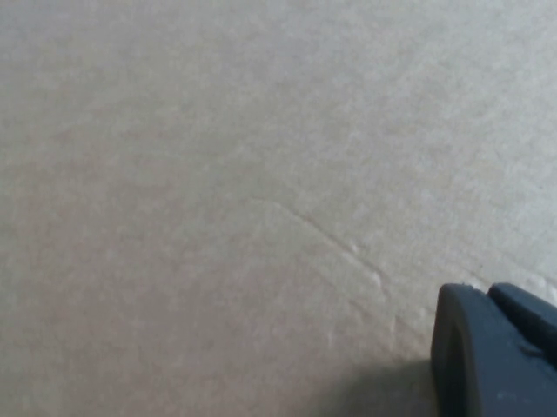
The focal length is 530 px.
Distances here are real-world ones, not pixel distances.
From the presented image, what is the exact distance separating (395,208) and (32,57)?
147 mm

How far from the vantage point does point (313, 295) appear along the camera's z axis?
5.61 inches

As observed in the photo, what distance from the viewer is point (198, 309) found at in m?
0.139

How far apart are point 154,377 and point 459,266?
88 millimetres

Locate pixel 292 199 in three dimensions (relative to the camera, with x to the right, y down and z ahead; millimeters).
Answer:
(6, -5, 163)

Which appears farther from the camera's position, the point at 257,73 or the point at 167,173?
the point at 257,73

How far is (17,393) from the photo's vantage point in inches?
4.93

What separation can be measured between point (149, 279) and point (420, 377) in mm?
75

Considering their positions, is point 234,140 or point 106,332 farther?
point 234,140

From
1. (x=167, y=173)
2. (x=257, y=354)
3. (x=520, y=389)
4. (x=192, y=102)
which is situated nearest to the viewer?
(x=520, y=389)

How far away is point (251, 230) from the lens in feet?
0.509

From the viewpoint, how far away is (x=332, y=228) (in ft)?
0.514

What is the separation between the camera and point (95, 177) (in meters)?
0.166

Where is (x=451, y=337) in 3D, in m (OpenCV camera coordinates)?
(0.035, 0.024, 0.103)

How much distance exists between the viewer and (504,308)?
0.335ft

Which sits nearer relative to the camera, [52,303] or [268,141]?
[52,303]

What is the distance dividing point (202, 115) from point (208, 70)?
0.082 ft

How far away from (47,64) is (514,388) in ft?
0.626

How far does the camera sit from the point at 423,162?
17.4 cm

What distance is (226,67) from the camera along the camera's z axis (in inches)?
7.95

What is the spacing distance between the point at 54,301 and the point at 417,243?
0.101m

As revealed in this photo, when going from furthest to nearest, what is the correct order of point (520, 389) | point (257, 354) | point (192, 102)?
point (192, 102) → point (257, 354) → point (520, 389)

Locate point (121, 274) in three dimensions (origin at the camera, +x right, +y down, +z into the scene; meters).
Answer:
(-0.042, 0.016, 0.145)
